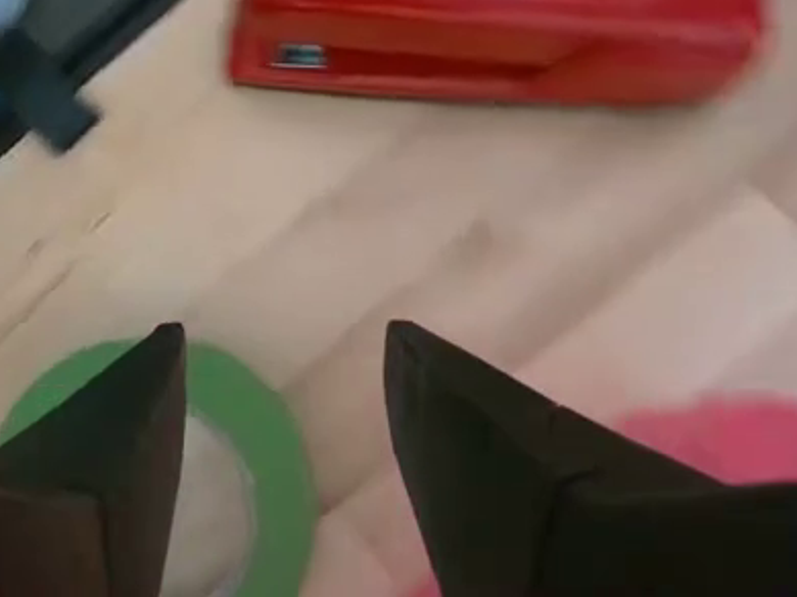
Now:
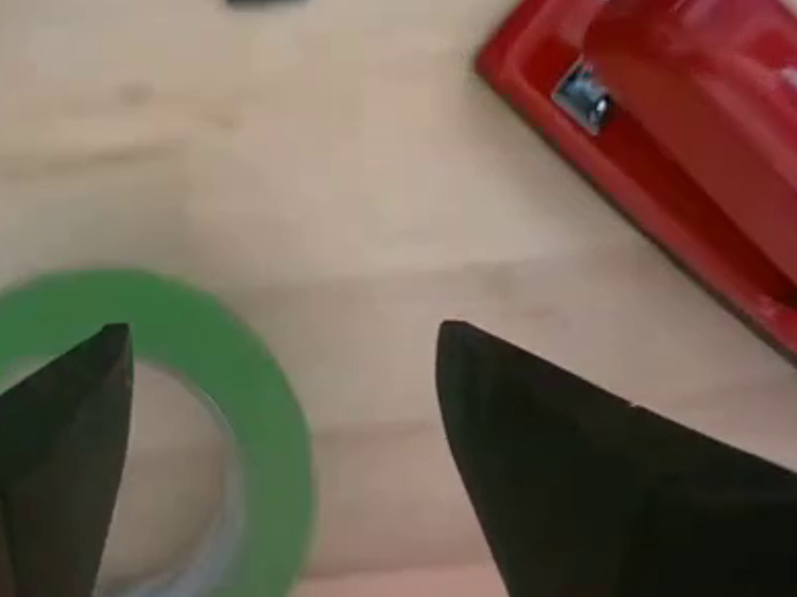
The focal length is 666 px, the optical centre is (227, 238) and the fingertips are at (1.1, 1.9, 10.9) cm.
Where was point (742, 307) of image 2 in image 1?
[512, 99]
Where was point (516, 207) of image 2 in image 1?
[321, 145]
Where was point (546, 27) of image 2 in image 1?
[252, 30]
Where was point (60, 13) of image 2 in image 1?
out of view
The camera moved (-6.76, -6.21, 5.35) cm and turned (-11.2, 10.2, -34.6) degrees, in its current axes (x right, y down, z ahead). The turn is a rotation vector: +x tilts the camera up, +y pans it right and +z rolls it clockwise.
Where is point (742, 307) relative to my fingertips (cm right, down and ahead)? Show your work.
In image 1: (512, 99)
Lens distortion: small
Corrected for the turn = (512, 99) rotated by (11.2, -10.2, 34.6) degrees = (458, 129)
Parallax in x = 458 - 742 = -284 px
Pixels from centre = 458 - 227 = 231 px
Depth = (focal length · move right - pixels from centre · move ahead) / parallax = (666 · (-6.76) - 231 · 5.35) / (-284) = (-4502.16 - 1235.85) / (-284) = -5738.01 / (-284) = 20.2 cm
Right of the camera ≈ 15.9 cm
Down from the camera ≈ 2.1 cm
Offset = (right, down, depth) - fingertips = (15.9, 2.1, 20.2) - (1.1, 1.9, 10.9) = (14.8, 0.2, 9.3) cm
Between the fingers? no
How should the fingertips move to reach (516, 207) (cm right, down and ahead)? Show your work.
In image 1: (321, 145)
Lens distortion: small
Corrected for the turn = (321, 145) rotated by (11.2, -10.2, 34.6) degrees = (286, 55)
Parallax in x = 286 - 516 = -230 px
Pixels from centre = 286 - 227 = 59 px
Depth = (focal length · move right - pixels from centre · move ahead) / parallax = (666 · (-6.76) - 59 · 5.35) / (-230) = (-4502.16 - 315.65) / (-230) = -4817.81 / (-230) = 20.9 cm
Right of the camera = (x - centre x) · depth / focal length = (516 - 227) · 20.9 / 666 = 9.1 cm
Down from the camera = (y - centre y) · depth / focal length = (207 - 238) · 20.9 / 666 = -1.0 cm
Offset = (right, down, depth) - fingertips = (9.1, -1.0, 20.9) - (1.1, 1.9, 10.9) = (8.0, -2.9, 10.0) cm
Between the fingers? no
